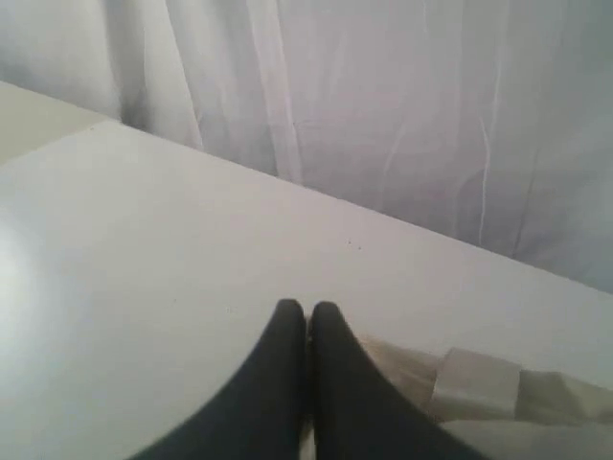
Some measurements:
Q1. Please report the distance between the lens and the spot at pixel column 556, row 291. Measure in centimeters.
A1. 50.0 cm

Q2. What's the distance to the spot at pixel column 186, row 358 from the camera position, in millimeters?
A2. 470 mm

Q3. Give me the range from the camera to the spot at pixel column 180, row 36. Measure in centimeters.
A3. 83.4 cm

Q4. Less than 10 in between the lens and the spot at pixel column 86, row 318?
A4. no

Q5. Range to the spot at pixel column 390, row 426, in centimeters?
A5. 6.7 cm

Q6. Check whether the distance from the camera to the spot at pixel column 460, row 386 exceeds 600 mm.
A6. no

